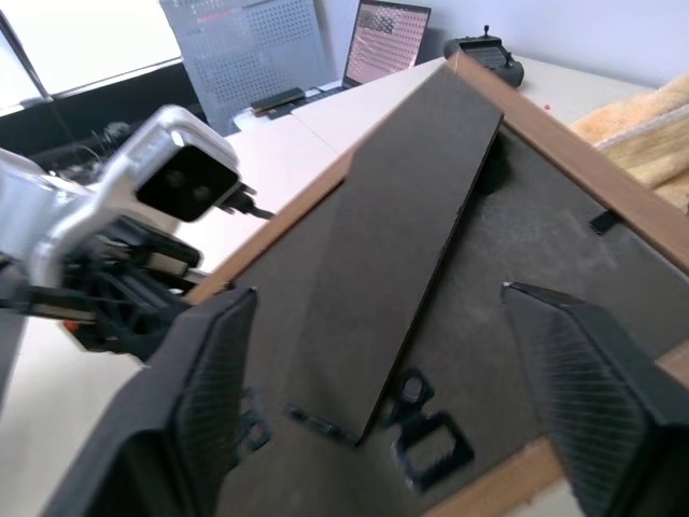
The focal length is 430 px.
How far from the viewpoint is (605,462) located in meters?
0.065

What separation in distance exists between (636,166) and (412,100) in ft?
1.048

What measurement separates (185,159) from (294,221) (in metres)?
0.062

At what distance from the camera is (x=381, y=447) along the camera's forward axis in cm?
12.1

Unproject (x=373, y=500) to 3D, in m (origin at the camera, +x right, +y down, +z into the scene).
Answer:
(0.009, 0.066, 0.116)

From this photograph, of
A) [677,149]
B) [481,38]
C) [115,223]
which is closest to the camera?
[115,223]

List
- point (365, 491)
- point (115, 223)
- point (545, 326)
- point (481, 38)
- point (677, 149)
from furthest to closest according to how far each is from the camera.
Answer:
1. point (481, 38)
2. point (677, 149)
3. point (115, 223)
4. point (365, 491)
5. point (545, 326)

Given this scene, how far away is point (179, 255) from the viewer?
0.205 meters

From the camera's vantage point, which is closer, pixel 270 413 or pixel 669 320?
pixel 669 320

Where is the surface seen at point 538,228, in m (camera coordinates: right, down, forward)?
(0.059, -0.009, 0.125)

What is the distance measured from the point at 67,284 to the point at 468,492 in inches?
7.05

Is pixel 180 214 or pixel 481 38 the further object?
pixel 481 38

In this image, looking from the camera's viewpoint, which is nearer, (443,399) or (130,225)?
(443,399)

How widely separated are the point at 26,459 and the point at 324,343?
1.034 ft

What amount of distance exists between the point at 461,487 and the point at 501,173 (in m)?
0.094

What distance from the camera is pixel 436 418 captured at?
11.7 centimetres

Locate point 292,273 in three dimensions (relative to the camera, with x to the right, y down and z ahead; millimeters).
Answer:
(-18, 6, 164)

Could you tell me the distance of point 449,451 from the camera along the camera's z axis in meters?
0.111

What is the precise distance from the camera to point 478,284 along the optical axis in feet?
0.415

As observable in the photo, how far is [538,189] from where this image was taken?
0.429ft

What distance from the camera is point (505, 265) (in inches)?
4.93

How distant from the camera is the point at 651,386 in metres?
0.060

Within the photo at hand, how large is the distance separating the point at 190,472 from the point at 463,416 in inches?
3.04
